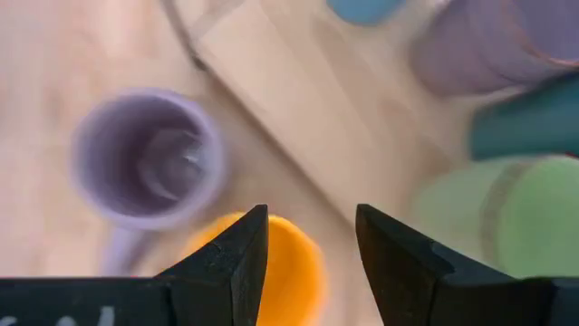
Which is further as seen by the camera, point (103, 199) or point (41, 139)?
point (41, 139)

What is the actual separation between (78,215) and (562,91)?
36.8 centimetres

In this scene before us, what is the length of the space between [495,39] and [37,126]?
0.349 m

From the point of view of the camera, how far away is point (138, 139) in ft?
0.679

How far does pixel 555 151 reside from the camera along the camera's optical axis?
0.622ft

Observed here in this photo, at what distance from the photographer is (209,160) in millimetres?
172

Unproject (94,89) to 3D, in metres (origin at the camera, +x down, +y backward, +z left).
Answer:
(-0.066, -0.260, 0.174)

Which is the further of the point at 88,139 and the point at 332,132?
the point at 332,132

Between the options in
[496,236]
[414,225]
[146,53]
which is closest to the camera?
[496,236]

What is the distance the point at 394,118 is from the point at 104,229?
27.2 cm

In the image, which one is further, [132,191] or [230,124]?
[230,124]

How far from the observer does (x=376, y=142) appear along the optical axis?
253mm

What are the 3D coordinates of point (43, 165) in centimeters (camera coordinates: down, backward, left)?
(0.2, -24.9, 21.2)

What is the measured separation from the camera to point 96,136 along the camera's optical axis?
0.175 metres

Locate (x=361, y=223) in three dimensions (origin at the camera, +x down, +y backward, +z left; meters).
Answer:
(0.021, -0.100, -0.024)

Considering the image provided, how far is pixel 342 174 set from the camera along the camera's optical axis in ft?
0.813

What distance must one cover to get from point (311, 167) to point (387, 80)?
4.06 inches

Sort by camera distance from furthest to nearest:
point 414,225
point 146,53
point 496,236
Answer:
point 146,53 > point 414,225 > point 496,236

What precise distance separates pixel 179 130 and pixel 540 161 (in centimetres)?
22.4

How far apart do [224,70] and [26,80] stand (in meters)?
0.176

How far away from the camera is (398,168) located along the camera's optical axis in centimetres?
25.5

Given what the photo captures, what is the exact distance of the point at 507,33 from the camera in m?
0.162

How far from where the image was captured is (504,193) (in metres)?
0.158
